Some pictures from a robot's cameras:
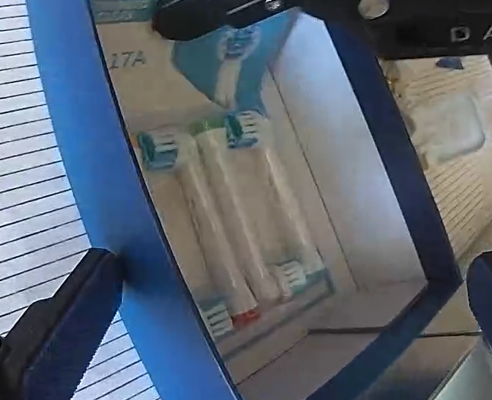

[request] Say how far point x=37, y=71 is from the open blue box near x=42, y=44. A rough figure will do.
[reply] As the crow flies, point x=37, y=71 to the open blue box near x=42, y=44 is 1 centimetre.
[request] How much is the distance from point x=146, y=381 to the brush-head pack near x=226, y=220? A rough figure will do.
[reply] Measured in 3D, the distance from point x=146, y=381 to the brush-head pack near x=226, y=220 is 7 centimetres.
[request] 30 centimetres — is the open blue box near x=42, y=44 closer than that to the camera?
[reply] yes
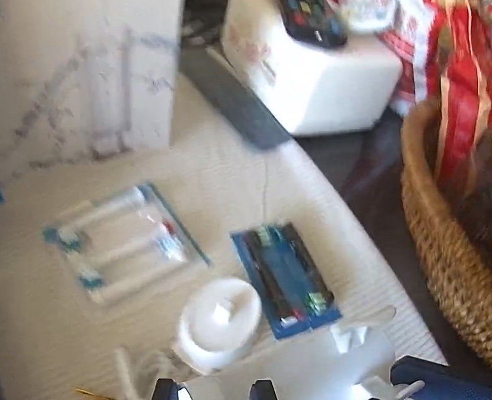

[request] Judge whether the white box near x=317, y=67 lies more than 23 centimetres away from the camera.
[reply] yes
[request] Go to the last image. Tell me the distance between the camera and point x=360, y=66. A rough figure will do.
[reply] The distance between the camera and point x=360, y=66 comes out to 32 centimetres.
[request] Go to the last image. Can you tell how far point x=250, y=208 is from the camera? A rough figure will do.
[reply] Looking through the camera, point x=250, y=208 is about 30 centimetres away.
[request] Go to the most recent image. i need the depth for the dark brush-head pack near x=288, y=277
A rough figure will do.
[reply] The scene depth at the dark brush-head pack near x=288, y=277 is 26 centimetres.
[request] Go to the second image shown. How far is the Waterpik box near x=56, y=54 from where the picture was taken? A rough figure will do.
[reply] The Waterpik box near x=56, y=54 lies at roughly 21 centimetres from the camera.
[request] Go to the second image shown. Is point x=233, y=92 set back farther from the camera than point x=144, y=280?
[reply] yes
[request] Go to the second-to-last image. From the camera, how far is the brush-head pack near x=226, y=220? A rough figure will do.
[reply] Along the camera's viewing axis, the brush-head pack near x=226, y=220 is 17 centimetres out.
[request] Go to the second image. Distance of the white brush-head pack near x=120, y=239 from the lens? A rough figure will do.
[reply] The range from the camera to the white brush-head pack near x=120, y=239 is 26 centimetres.
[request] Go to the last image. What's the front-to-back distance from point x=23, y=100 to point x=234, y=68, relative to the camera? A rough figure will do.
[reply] How much farther point x=234, y=68 is than point x=23, y=100 from the camera: 19 centimetres.
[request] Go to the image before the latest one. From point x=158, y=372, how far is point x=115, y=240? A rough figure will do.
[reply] Point x=158, y=372 and point x=115, y=240 sit about 5 centimetres from each other.
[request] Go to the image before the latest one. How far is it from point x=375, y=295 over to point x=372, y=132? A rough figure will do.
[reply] Taking depth into account, point x=375, y=295 and point x=372, y=132 are 7 centimetres apart.
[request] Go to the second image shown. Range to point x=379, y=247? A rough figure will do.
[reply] Point x=379, y=247 has a depth from the camera of 31 centimetres.
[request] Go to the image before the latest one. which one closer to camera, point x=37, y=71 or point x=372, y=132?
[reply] Looking at point x=37, y=71 and point x=372, y=132, what sits nearer the lens is point x=37, y=71.
